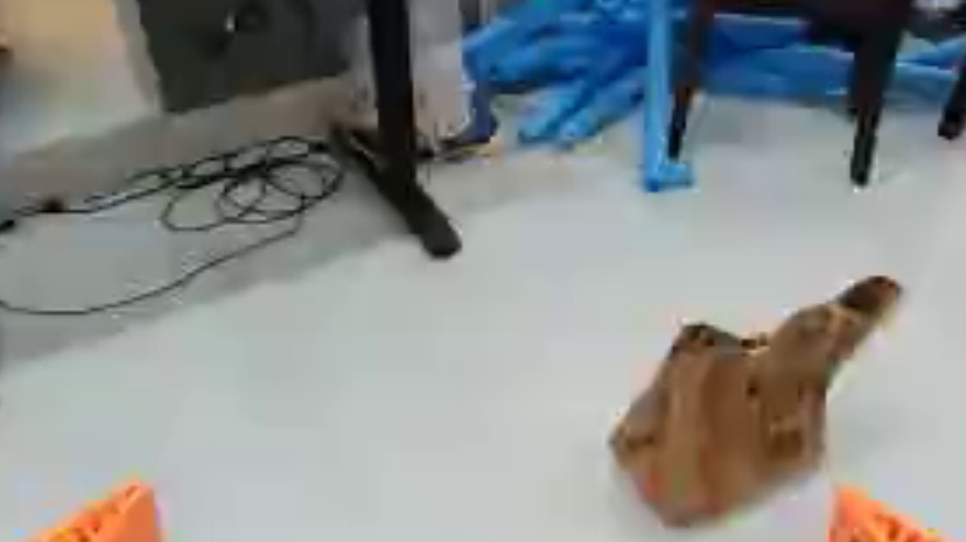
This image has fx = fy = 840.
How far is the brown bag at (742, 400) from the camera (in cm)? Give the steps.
True size ≈ 39.6 cm
Edge pixels: (624, 464), (874, 330)
Size in the image = √((874 − 624)² + (464 − 330)²) = 284 px
Depth = focal length × true size / size in the image = 840 × 39.6 / 284 = 117.1 cm
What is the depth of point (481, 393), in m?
1.41
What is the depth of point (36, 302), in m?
1.58
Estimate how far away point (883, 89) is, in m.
1.86
